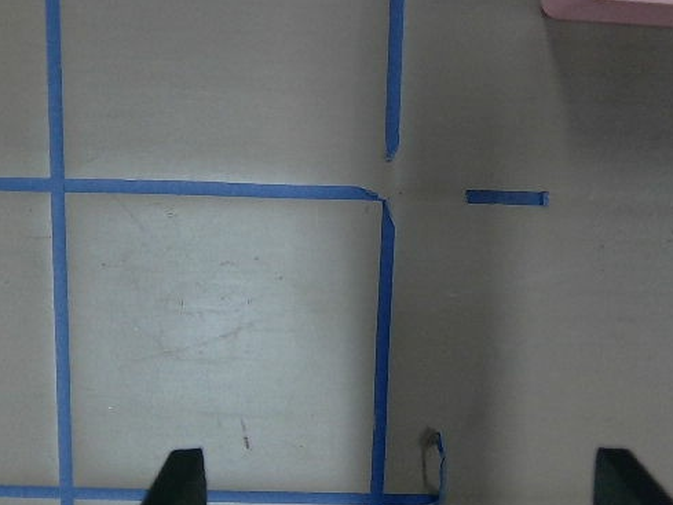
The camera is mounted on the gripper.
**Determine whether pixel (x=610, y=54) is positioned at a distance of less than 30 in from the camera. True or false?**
true

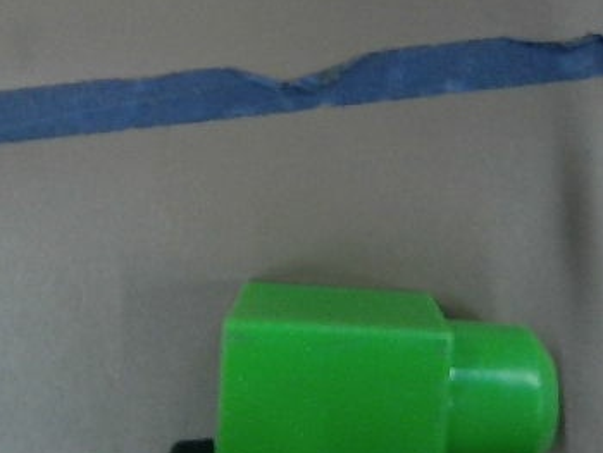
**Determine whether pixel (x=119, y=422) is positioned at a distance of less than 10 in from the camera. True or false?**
true

